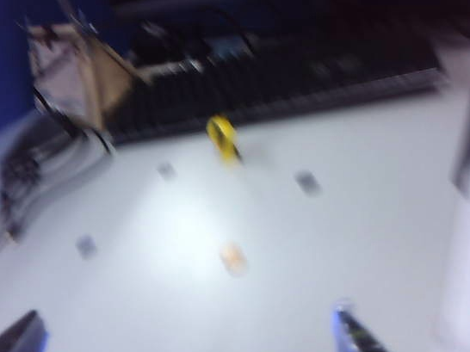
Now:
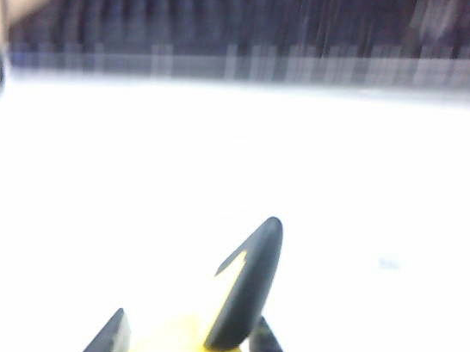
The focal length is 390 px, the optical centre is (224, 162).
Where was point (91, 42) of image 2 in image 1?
[154, 121]
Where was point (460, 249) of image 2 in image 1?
[336, 166]
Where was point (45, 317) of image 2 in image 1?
[162, 227]
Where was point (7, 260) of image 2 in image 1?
[138, 215]
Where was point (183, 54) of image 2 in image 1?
[204, 113]
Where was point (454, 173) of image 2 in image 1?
[337, 139]
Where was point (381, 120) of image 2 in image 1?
[306, 125]
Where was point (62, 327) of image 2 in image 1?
[170, 229]
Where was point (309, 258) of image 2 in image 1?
[273, 183]
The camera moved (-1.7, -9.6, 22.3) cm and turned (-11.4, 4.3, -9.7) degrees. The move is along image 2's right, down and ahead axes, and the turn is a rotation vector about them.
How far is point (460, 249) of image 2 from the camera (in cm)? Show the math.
In image 1: (336, 166)
Lens distortion: small
Without the rotation = (336, 166) rotated by (11.4, -4.3, 9.7) degrees = (311, 105)
Disparity in x = 311 - 460 = -149 px
Pixels from centre = 311 - 224 = 87 px
Depth = (focal length · move right - pixels from centre · move ahead) / disparity = (390 · (-1.7) - 87 · 22.3) / (-149) = (-663 - 1940.1) / (-149) = -2603.1 / (-149) = 17.5 cm
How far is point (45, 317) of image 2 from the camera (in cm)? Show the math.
In image 1: (162, 227)
Lens distortion: small
Without the rotation = (162, 227) rotated by (11.4, -4.3, 9.7) degrees = (129, 136)
Disparity in y = 136 - 317 = -181 px
Pixels from centre = 136 - 162 = -26 px
Depth = (focal length · move down - pixels from centre · move ahead) / disparity = (390 · (-9.6) - (-26) · 22.3) / (-181) = (-3744 - (-579.8)) / (-181) = -3164.2 / (-181) = 17.5 cm
